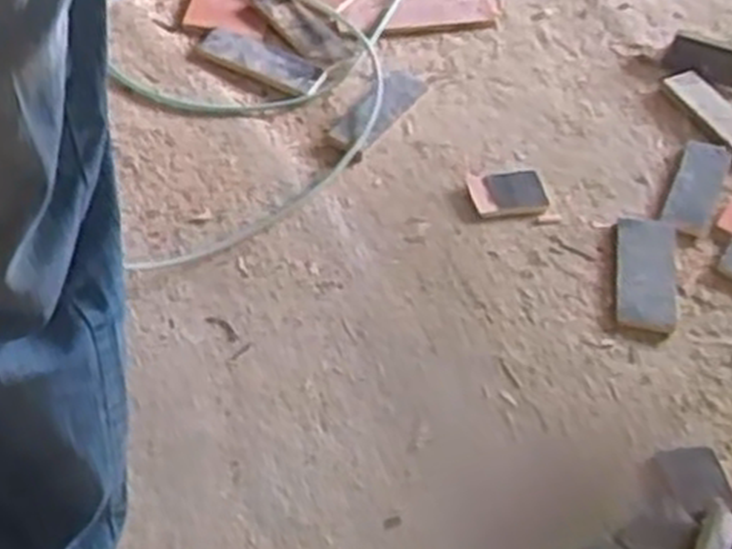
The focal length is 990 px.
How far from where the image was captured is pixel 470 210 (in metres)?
1.348

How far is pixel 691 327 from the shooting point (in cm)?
126.9

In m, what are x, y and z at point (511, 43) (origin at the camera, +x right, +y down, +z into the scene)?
(0.223, -0.359, 1.591)

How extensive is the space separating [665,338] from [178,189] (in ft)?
2.126

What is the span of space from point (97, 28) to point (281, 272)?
2.308 feet

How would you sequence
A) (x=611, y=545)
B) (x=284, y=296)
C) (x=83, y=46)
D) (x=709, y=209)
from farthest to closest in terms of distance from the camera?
(x=709, y=209) → (x=284, y=296) → (x=611, y=545) → (x=83, y=46)

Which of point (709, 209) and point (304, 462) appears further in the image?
point (709, 209)

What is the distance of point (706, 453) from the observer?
1132mm

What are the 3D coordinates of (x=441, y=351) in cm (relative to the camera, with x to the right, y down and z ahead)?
(8.8, 9.4, 120.0)

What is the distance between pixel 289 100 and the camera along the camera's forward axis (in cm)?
146.5

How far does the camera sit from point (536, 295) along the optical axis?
1.275m

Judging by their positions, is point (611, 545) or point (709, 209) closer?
point (611, 545)

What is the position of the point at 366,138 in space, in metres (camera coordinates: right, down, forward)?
(-0.003, -0.190, 1.407)

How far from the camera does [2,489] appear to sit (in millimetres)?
728

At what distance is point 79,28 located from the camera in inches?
21.18

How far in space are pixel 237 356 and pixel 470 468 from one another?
296 millimetres

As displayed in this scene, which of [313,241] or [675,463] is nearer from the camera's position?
[675,463]

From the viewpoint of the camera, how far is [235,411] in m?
1.103

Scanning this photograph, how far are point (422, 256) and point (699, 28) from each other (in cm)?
68.6

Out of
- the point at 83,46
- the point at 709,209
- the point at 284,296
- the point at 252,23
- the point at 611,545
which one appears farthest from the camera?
the point at 252,23

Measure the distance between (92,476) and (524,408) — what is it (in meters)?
0.587

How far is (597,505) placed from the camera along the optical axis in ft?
3.495

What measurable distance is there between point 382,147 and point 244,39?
1.032ft
